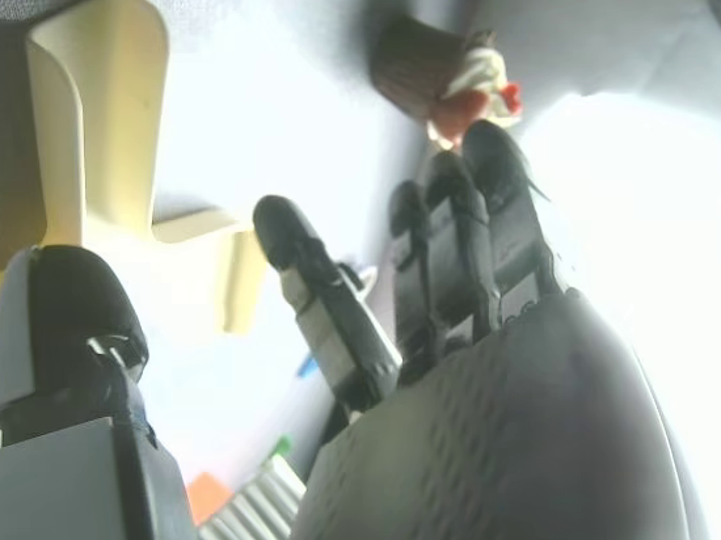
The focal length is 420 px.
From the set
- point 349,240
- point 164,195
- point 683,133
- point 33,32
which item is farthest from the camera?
point 349,240

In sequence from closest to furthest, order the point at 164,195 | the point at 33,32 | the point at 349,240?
the point at 33,32, the point at 164,195, the point at 349,240

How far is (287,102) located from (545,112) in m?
0.184

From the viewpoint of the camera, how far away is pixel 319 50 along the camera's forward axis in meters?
0.200

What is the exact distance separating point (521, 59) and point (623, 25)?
0.064m

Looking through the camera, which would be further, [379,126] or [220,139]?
[379,126]

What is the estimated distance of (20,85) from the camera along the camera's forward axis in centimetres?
12.1

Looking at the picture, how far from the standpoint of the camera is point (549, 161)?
0.312 m

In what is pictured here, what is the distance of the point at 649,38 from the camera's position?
224 millimetres

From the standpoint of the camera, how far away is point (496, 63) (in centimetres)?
21.1

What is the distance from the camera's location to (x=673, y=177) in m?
0.261

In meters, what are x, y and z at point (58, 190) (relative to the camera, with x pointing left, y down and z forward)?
(0.088, -0.023, 0.136)

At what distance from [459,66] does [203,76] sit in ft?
0.380

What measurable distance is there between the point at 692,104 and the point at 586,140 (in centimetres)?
6.5

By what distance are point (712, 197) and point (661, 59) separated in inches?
3.79

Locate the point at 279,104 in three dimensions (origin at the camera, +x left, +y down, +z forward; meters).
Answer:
(0.036, -0.074, 0.201)

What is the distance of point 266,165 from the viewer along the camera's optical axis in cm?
22.0

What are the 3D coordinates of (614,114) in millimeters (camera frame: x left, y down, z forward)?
(-160, -99, 259)

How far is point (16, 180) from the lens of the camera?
0.133 metres

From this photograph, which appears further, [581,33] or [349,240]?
[349,240]

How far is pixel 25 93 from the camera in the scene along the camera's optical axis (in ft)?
0.402

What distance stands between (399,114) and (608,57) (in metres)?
0.130

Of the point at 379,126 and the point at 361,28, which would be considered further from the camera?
the point at 379,126
